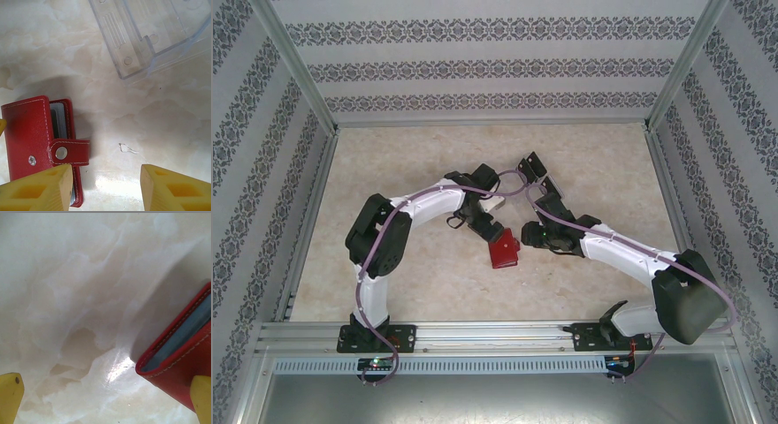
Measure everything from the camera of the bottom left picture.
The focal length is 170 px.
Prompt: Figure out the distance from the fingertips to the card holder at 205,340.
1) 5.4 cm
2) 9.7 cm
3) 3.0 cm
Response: 1)

